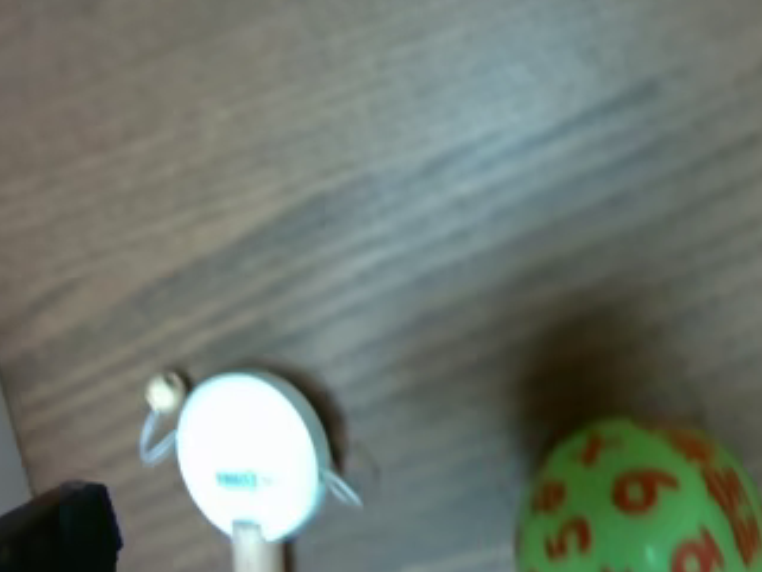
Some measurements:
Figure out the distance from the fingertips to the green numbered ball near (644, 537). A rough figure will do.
~9 centimeters
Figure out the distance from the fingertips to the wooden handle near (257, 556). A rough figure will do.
~16 centimeters
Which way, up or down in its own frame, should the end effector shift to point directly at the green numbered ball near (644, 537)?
down
